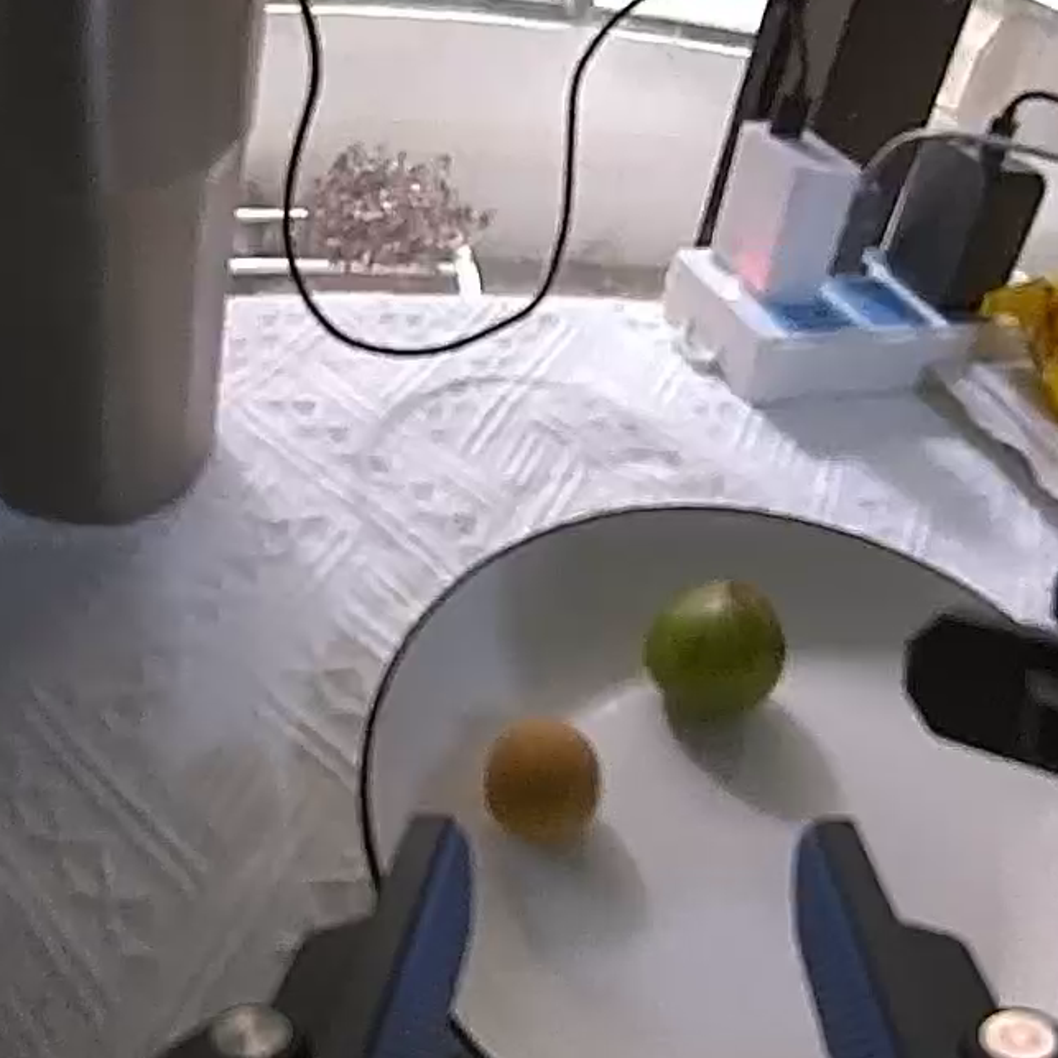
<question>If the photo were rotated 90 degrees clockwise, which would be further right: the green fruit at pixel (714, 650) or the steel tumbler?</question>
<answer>The steel tumbler</answer>
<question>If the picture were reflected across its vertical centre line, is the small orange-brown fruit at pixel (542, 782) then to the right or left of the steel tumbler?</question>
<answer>Left</answer>
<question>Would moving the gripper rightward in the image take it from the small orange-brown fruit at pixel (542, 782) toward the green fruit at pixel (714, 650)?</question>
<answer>Yes</answer>
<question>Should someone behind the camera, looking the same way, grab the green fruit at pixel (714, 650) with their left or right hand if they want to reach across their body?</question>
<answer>Left</answer>
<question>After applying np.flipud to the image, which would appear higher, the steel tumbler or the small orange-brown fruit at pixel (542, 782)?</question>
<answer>The small orange-brown fruit</answer>
